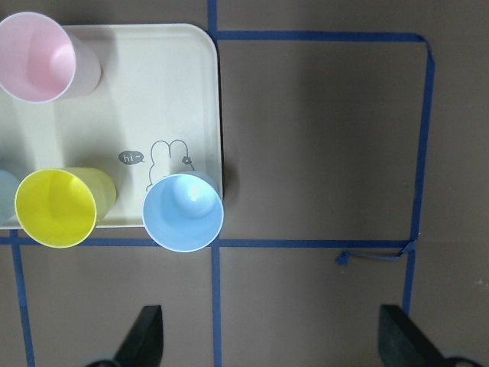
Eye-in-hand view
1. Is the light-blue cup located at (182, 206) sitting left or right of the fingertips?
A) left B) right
A
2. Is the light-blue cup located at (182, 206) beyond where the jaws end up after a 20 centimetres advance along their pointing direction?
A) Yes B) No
A
